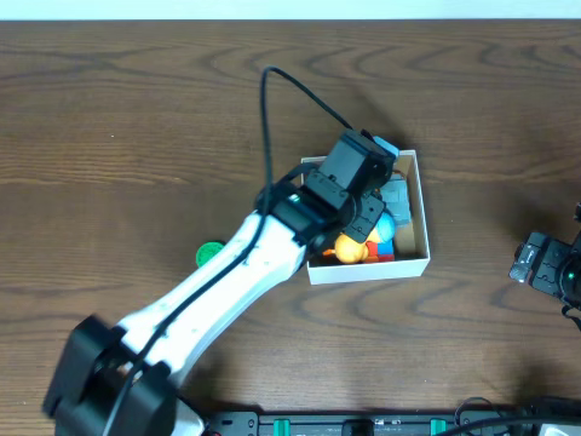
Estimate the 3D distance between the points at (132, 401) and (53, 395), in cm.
8.3
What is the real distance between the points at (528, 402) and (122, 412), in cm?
53.9
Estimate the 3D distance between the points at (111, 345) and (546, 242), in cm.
52.0
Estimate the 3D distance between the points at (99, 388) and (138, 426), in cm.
6.9
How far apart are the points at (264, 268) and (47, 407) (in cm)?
20.5
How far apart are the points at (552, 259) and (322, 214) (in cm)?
31.5
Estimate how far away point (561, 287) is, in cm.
66.8
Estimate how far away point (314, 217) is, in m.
0.541
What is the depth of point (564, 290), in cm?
65.7
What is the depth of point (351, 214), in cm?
65.5
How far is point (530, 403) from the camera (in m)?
0.722
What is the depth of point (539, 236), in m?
0.696
